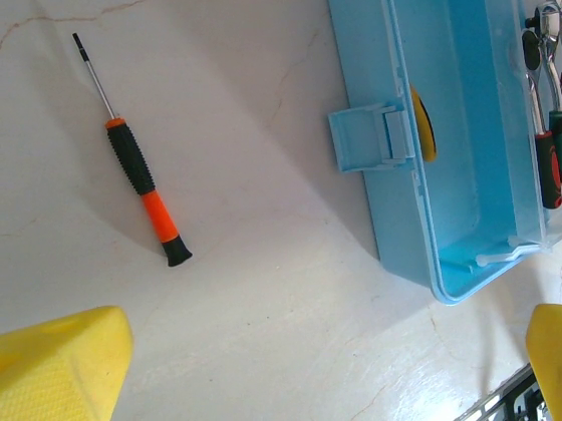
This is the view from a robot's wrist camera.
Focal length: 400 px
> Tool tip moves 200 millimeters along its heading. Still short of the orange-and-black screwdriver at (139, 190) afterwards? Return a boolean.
false
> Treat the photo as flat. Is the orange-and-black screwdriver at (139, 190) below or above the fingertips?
above
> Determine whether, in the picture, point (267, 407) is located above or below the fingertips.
below
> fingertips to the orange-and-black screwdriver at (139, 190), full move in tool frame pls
0.110 meters left, 0.035 meters down and 0.137 meters forward
